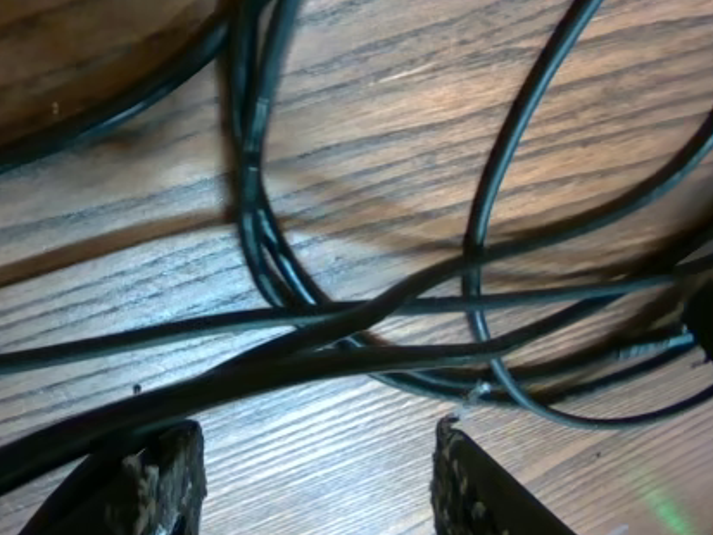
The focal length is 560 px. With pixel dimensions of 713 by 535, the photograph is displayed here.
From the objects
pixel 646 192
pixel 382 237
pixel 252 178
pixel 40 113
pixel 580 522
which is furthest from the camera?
pixel 580 522

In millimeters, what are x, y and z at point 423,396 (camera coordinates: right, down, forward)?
(20, 40, 175)

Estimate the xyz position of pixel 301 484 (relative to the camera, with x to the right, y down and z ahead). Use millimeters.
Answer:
(-18, 68, 178)

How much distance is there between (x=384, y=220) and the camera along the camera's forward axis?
0.441 feet

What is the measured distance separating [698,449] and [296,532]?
0.197 metres

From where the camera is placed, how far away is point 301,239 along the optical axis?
129 millimetres

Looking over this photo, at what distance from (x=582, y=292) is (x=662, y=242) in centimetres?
3.0

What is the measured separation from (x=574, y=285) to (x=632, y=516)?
0.179m

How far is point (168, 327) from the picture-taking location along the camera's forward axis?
0.420 feet

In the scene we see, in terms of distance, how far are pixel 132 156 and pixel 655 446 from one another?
0.248 meters

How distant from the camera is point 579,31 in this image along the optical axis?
0.409ft

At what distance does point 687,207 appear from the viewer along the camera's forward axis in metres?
0.173

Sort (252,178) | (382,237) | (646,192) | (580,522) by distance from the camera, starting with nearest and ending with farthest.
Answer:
1. (252,178)
2. (382,237)
3. (646,192)
4. (580,522)

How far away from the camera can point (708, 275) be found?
0.643 ft

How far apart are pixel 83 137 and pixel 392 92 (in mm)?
62

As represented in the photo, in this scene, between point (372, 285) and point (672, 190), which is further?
point (672, 190)

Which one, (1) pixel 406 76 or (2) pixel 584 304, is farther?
(2) pixel 584 304

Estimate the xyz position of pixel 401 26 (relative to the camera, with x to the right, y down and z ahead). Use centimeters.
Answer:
(0.9, -4.8, 11.1)

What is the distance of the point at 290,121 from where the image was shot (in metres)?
0.113

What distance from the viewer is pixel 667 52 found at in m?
0.138

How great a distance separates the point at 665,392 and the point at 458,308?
0.125m

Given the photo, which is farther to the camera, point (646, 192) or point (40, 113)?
point (646, 192)

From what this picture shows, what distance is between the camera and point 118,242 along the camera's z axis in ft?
0.370
